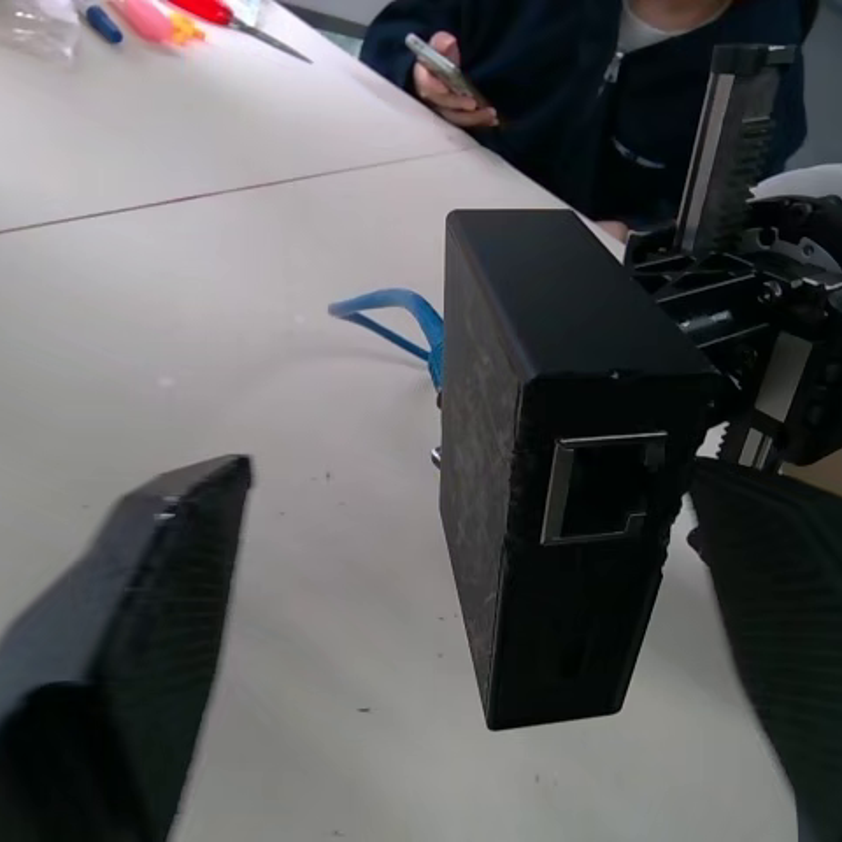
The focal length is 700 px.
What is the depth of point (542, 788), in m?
0.190
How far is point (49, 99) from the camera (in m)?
0.338
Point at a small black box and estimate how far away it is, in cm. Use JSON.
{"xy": [577, 393], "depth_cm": 8.2}
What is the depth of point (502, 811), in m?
0.180
